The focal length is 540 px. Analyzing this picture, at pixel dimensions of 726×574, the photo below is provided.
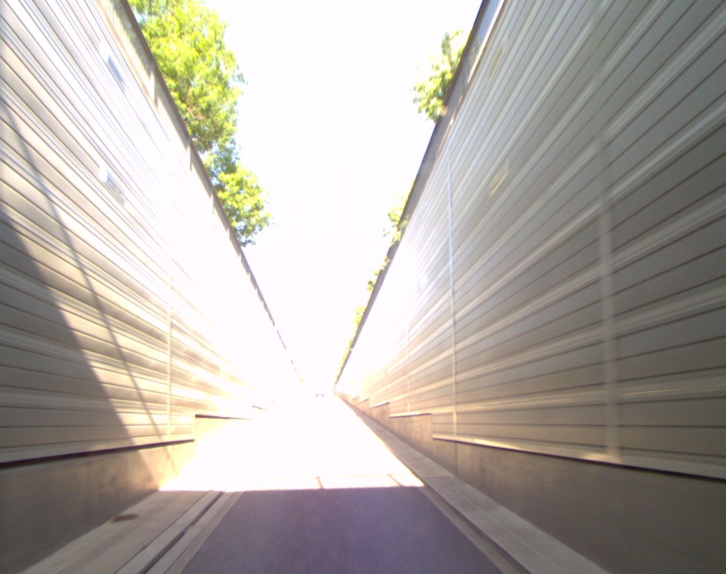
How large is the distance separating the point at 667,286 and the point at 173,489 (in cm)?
784

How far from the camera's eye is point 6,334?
14.2ft

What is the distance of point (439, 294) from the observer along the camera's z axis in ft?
34.4

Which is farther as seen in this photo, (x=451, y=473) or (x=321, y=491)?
(x=451, y=473)

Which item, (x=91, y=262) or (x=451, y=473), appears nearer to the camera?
(x=91, y=262)

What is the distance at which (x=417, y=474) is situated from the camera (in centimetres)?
979

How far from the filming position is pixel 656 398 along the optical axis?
3677mm

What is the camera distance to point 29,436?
14.7 feet

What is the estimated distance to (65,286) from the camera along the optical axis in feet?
17.7

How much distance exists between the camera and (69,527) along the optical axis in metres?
4.99

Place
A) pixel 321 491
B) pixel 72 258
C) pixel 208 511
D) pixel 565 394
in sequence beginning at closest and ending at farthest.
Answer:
pixel 565 394 → pixel 72 258 → pixel 208 511 → pixel 321 491

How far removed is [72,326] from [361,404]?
86.5 feet

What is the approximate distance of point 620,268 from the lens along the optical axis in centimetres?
425

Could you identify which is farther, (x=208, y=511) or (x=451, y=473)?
(x=451, y=473)

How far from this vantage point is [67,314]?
18.0 ft

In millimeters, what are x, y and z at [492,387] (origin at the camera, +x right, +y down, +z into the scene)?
(1680, 1349, 7182)

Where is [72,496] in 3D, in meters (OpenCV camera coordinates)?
(-3.03, 2.15, 5.12)

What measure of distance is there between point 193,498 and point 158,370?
211 cm

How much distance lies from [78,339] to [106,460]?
1579 millimetres

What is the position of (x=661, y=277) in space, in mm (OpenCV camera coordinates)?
(1908, -26, 3740)

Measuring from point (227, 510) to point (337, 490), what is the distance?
1991mm

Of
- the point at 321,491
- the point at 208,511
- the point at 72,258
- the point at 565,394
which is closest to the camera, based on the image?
the point at 565,394

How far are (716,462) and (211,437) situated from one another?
35.8ft
